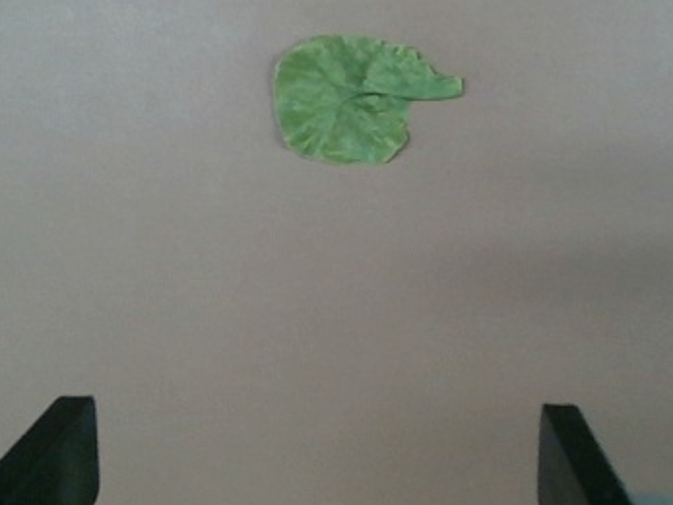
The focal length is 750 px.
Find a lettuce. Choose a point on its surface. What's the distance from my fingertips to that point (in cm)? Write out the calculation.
Where the fingertips would meet: pixel (319, 440), depth ≈ 16.4 cm
Lettuce: pixel (352, 98), depth ≈ 60.6 cm
Ahead = object depth - fingertip depth = 60.6 - 16.4 = 44.2 cm
Right of the fingertips ≈ -0.2 cm
Down from the fingertips ≈ -10.9 cm
Distance = √(ahead² + right² + down²) = √(44.2² + (-0.2)² + (-10.9)²) = 45.5 cm
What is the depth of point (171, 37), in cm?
60.5
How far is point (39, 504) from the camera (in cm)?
12.6
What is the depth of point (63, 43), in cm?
60.4
